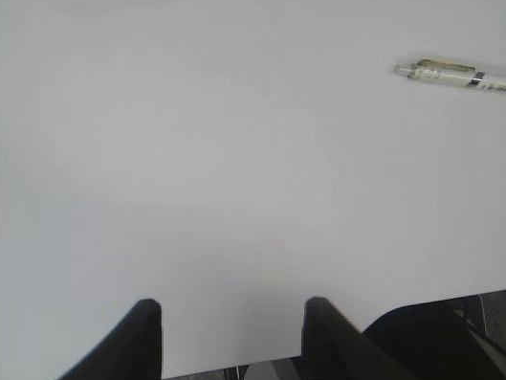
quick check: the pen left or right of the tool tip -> right
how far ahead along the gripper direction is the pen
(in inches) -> 10.0 inches
